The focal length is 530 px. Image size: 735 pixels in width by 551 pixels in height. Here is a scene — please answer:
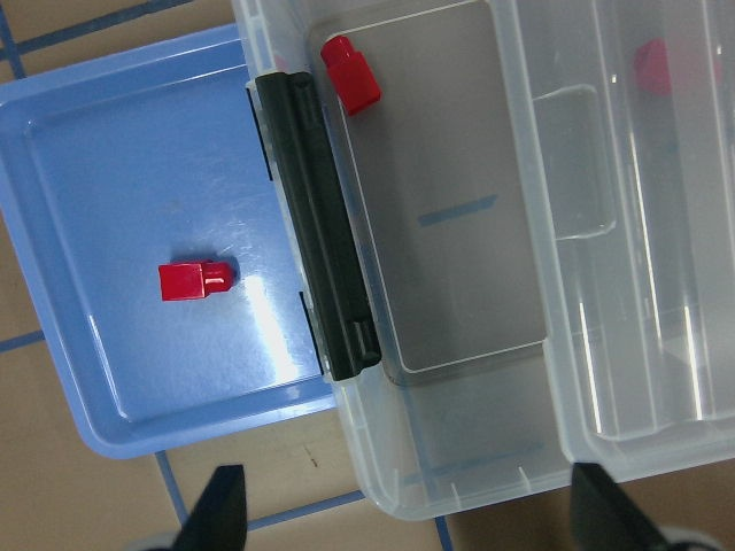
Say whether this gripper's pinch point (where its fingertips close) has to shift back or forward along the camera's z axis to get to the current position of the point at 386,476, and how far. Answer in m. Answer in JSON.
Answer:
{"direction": "forward", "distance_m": 0.175}

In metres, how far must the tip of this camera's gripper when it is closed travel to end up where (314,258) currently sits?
0.17

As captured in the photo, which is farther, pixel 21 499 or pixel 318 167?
pixel 21 499

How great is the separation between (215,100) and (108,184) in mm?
119

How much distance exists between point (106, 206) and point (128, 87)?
0.10 metres

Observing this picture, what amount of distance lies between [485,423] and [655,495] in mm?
188

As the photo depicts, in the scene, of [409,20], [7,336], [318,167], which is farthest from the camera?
[7,336]

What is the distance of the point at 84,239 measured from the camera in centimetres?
47.1

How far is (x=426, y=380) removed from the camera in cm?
49.8

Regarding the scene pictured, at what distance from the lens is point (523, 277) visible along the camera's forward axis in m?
0.49

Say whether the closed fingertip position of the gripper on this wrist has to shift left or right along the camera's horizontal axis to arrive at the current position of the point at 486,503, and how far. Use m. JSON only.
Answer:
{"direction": "right", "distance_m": 0.059}

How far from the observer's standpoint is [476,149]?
18.40 inches

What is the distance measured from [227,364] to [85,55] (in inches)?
11.62

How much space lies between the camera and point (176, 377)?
49.2 centimetres

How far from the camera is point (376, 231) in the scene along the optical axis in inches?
18.72

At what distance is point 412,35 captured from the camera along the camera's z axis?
0.45 m

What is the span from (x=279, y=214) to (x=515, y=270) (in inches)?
8.61

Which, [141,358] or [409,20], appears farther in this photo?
[141,358]

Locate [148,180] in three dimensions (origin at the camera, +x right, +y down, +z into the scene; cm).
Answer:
(-19.6, -8.3, 46.5)

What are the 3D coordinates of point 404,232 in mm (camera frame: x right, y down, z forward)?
(29, -38, 477)

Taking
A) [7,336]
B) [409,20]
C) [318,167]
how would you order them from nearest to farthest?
1. [318,167]
2. [409,20]
3. [7,336]

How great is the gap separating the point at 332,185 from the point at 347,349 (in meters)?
0.10

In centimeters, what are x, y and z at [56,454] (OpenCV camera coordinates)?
(-29.9, 17.0, 50.1)

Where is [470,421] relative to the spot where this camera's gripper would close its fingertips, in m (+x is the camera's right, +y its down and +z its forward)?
(0.081, 0.081, 0.345)

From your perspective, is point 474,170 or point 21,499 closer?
point 474,170

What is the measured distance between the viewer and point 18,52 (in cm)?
45.0

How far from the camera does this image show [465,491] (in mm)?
337
